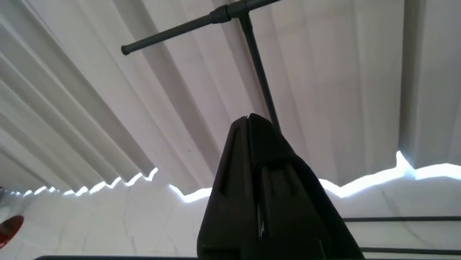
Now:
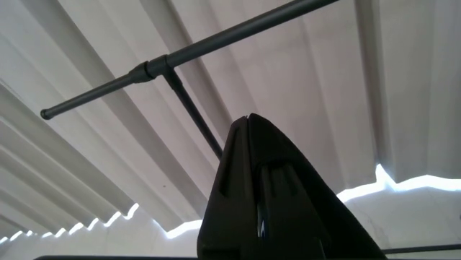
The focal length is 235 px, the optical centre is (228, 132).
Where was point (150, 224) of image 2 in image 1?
[168, 189]
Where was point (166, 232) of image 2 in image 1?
[184, 195]
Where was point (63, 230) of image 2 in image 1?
[85, 189]
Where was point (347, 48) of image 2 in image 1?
[389, 24]
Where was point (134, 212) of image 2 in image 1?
[154, 175]
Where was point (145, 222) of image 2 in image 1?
[164, 186]
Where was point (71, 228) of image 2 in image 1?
[92, 187]
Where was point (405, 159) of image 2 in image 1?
[426, 143]
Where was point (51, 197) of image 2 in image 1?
[79, 154]
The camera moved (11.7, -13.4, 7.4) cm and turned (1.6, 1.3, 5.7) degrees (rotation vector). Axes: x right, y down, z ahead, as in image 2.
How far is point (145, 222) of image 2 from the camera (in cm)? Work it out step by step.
Match in image 1: (164, 186)
Lens distortion: small
Corrected for the turn = (164, 186) rotated by (-1.6, -1.3, -5.7) degrees = (164, 200)
Disparity in y = 200 − 222 = -22 px
Pixels from centre = 200 − 132 = 68 px
Depth = (focal length × move down − pixels from centre × move ahead) ÷ disparity = (235 × (-13.4) − 68 × 7.4) ÷ (-22) = (-3149 − 503.2) ÷ (-22) = -3652.2 ÷ (-22) = 166.0 cm
